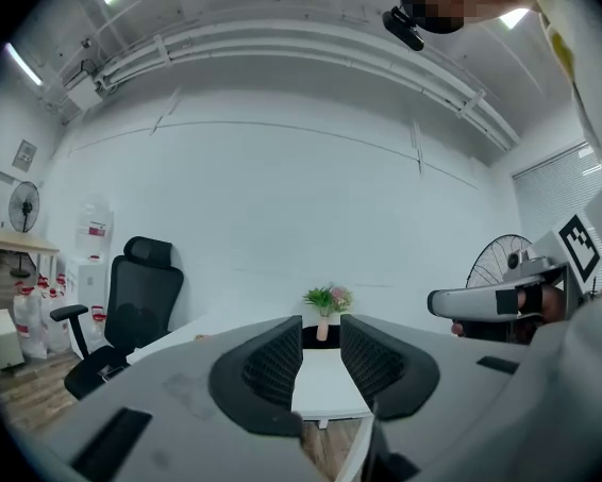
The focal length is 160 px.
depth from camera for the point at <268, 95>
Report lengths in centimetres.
112.3
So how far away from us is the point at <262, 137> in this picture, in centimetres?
105.1
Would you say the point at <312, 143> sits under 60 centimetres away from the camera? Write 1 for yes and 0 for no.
0
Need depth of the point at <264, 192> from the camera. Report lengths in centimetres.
99.3
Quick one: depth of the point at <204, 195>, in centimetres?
97.3
